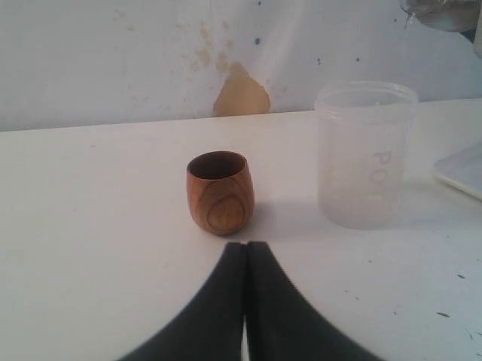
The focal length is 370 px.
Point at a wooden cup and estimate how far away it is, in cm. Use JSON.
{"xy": [220, 183], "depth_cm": 37.0}
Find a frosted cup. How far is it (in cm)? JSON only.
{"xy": [365, 116], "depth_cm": 34.6}
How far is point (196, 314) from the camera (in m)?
0.075
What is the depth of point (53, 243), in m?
0.417
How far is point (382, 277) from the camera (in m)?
0.342
